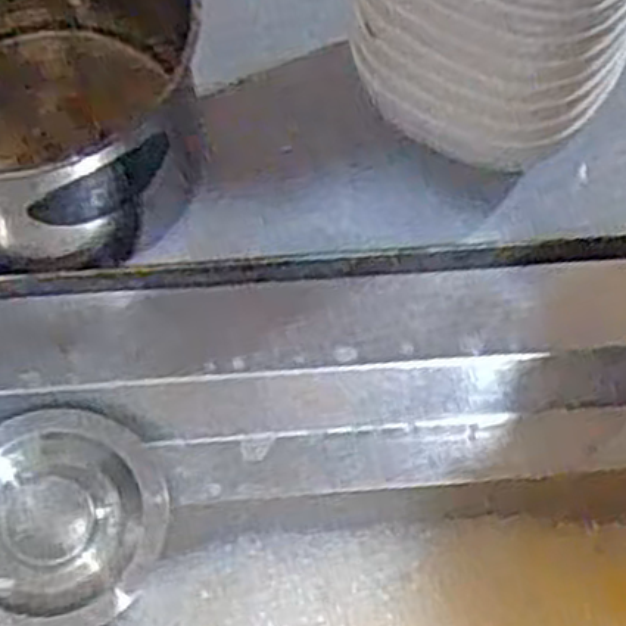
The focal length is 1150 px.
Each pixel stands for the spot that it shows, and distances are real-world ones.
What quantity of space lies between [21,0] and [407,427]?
0.244 m

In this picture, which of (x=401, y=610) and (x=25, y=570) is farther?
(x=401, y=610)

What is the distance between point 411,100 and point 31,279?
166 mm

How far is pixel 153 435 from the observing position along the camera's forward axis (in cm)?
44.3

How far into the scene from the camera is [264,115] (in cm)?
51.1

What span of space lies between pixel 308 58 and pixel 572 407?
0.664ft

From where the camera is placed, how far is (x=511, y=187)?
491mm

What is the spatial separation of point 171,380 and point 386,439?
0.284 feet

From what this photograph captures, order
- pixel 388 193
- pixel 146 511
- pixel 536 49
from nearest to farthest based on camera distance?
pixel 536 49, pixel 146 511, pixel 388 193

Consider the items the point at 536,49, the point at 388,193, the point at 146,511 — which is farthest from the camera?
the point at 388,193

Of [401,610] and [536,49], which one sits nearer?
[536,49]

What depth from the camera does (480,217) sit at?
486mm

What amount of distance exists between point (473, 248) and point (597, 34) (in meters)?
0.109

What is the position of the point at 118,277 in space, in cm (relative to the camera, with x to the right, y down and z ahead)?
(-7.8, -1.4, 46.7)

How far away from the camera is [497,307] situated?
0.454 m

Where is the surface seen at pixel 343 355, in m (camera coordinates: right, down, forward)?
(0.012, 0.017, 0.448)

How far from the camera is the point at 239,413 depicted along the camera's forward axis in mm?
446

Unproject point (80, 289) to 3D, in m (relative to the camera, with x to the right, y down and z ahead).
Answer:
(-0.093, -0.009, 0.464)

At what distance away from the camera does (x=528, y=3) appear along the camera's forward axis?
0.372 m

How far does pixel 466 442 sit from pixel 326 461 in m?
0.055

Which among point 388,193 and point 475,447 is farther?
point 388,193

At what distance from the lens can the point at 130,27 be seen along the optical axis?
511mm

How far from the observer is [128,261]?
0.473m
